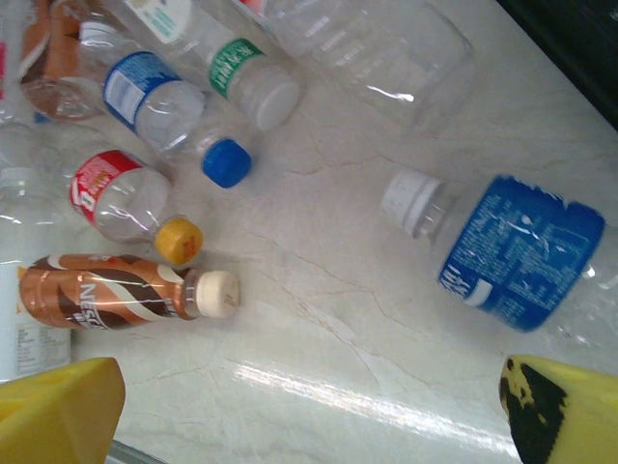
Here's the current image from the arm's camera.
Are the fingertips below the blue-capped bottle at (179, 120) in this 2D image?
Yes
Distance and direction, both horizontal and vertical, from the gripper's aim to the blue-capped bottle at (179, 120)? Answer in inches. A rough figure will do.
Left by 3 inches / up by 1 inch
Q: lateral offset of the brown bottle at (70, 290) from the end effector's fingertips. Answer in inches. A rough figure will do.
Left by 7 inches
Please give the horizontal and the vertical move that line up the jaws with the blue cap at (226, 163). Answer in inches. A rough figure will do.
Left by 2 inches / up by 0 inches
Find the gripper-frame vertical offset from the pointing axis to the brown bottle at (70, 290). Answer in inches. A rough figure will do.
Down by 3 inches
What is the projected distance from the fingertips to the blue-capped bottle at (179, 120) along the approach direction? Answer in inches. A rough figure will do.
8 inches
